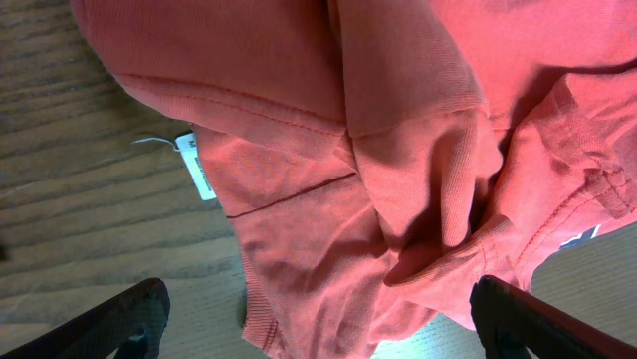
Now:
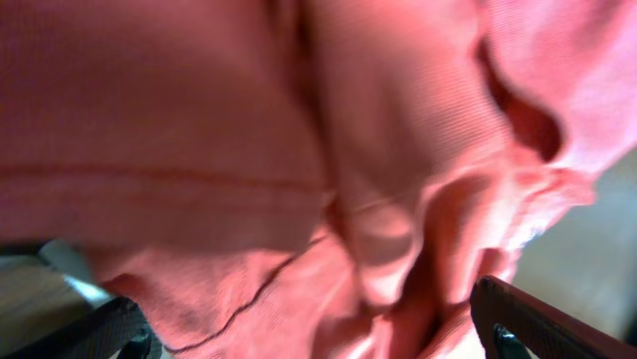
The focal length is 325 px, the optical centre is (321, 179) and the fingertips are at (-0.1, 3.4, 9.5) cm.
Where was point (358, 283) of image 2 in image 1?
[376, 217]
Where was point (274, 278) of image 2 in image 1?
[308, 191]
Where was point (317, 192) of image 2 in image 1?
[333, 123]
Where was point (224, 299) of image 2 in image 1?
[268, 190]
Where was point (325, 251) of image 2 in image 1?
[352, 185]
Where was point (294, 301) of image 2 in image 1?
[321, 212]
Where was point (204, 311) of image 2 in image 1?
[254, 193]
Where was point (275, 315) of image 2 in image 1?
[303, 215]
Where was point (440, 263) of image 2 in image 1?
[440, 210]
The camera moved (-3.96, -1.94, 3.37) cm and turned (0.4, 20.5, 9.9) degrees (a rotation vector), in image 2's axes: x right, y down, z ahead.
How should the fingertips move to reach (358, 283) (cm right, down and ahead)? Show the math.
Same point in image 1: (376, 217)
Lens distortion: small
Corrected for the turn = (376, 217) rotated by (-0.4, -20.5, -9.9) degrees = (265, 219)
Shift in x = 265 - 358 = -93 px
Pixels from centre = 265 - 321 = -56 px
Depth = (focal length * move right - pixels from centre * move ahead) / shift = (325 * (-3.96) - (-56) * 3.37) / (-93) = (-1287 - (-188.72)) / (-93) = -1098.28 / (-93) = 11.8 cm
Right of the camera = (x - centre x) * depth / focal length = (358 - 321) * 11.8 / 325 = 1.3 cm
Down from the camera = (y - centre y) * depth / focal length = (283 - 179) * 11.8 / 325 = 3.8 cm
From the fingertips = (right, down, depth) - fingertips = (1.3, 3.8, 11.8) - (-0.1, 3.4, 9.5) = (1.4, 0.4, 2.3) cm
Between the fingers? no
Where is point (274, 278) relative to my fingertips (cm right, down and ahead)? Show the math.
Same point in image 1: (308, 191)
Lens distortion: small
Corrected for the turn = (308, 191) rotated by (-0.4, -20.5, -9.9) degrees = (188, 207)
Shift in x = 188 - 274 = -86 px
Pixels from centre = 188 - 321 = -133 px
Depth = (focal length * move right - pixels from centre * move ahead) / shift = (325 * (-3.96) - (-133) * 3.37) / (-86) = (-1287 - (-448.21)) / (-86) = -838.79 / (-86) = 9.8 cm
Right of the camera = (x - centre x) * depth / focal length = (274 - 321) * 9.8 / 325 = -1.4 cm
Down from the camera = (y - centre y) * depth / focal length = (278 - 179) * 9.8 / 325 = 3.0 cm
From the fingertips = (right, down, depth) - fingertips = (-1.4, 3.0, 9.8) - (-0.1, 3.4, 9.5) = (-1.3, -0.4, 0.3) cm
Between the fingers? yes
